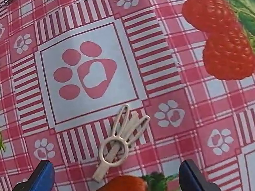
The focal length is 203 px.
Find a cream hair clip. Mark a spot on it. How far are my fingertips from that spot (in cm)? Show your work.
Where the fingertips would meet: pixel (117, 166), depth ≈ 12.9 cm
Cream hair clip: pixel (121, 143), depth ≈ 13.5 cm
Ahead = object depth − fingertip depth = 13.5 − 12.9 = 0.6 cm
Right of the fingertips ≈ 0.3 cm
Down from the fingertips ≈ -1.5 cm
Total distance = √(ahead² + right² + down²) = √(0.6² + 0.3² + (-1.5)²) = 1.6 cm
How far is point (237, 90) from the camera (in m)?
0.127
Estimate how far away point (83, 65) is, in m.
0.147
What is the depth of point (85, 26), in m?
0.149
